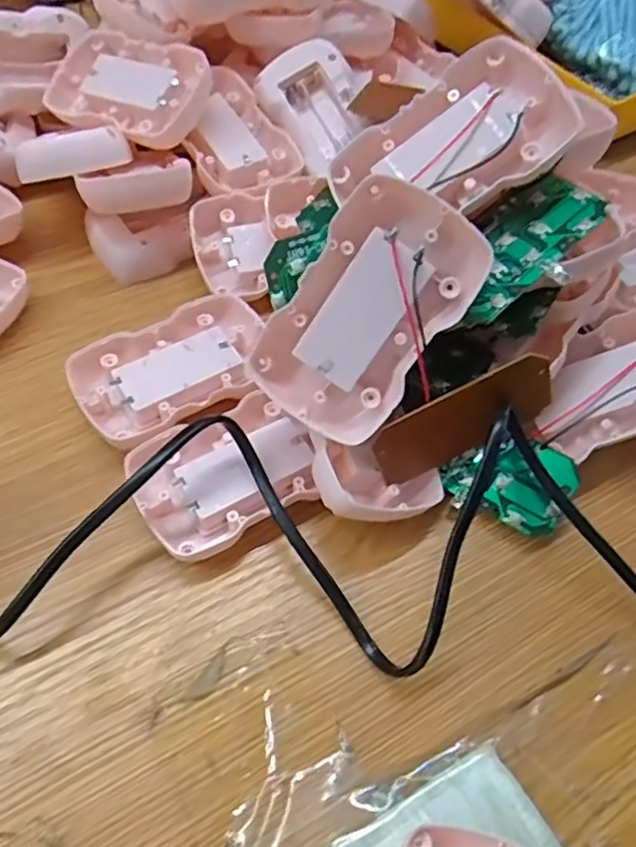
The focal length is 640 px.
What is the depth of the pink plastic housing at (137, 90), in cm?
34.3
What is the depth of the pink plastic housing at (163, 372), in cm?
29.0
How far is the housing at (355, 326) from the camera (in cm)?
22.9
